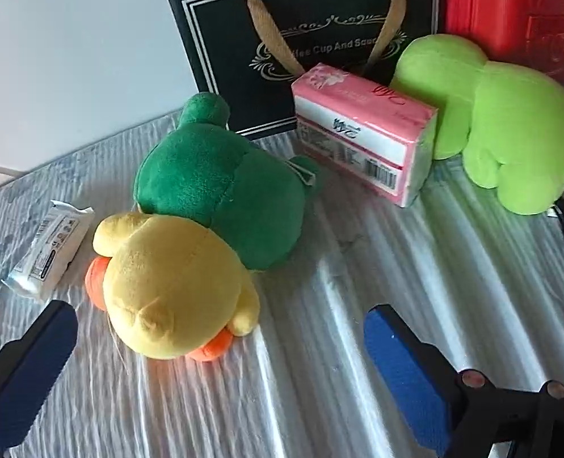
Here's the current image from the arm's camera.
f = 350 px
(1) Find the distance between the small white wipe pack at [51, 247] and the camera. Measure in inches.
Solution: Approx. 11.0 in.
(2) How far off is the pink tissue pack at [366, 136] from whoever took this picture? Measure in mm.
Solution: Approx. 255 mm.
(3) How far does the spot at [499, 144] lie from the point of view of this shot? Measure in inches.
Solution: Approx. 9.6 in.
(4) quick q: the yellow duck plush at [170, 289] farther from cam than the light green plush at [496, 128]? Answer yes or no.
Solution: No.
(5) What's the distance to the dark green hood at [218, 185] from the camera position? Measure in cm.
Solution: Approx. 20.9 cm.
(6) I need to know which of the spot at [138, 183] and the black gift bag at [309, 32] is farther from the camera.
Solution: The black gift bag at [309, 32].
